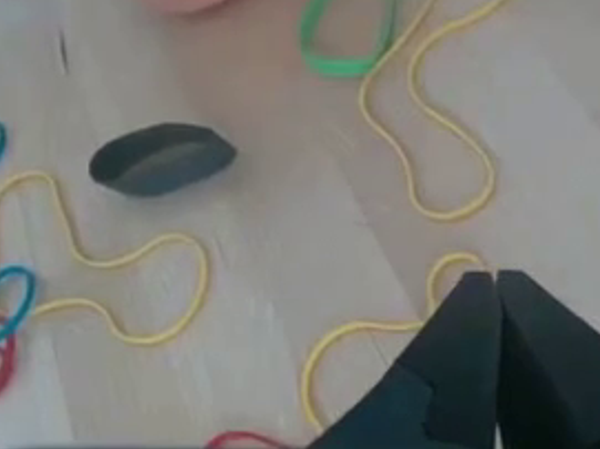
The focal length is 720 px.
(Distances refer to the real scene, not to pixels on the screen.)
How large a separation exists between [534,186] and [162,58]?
19.8 cm

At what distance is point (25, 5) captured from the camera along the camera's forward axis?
425mm

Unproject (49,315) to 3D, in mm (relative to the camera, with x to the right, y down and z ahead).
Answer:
(-104, 38, 329)

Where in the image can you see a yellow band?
(412, 78)

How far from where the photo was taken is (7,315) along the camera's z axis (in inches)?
13.29

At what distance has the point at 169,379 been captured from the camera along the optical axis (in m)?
0.290

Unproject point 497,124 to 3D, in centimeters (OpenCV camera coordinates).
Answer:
(7.7, -3.9, 27.1)

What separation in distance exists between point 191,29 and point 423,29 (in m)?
0.121

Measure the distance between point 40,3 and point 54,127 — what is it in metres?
0.090

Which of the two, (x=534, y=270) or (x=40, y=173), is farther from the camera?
(x=40, y=173)

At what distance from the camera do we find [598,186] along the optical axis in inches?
9.61

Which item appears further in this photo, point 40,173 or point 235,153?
point 40,173

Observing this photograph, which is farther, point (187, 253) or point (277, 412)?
point (187, 253)

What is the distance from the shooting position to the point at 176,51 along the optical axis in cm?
36.2

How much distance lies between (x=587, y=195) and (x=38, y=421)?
23.2 centimetres

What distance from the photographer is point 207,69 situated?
34.8 centimetres

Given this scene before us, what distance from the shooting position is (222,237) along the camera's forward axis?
0.306 metres

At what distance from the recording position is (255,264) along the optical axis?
294mm
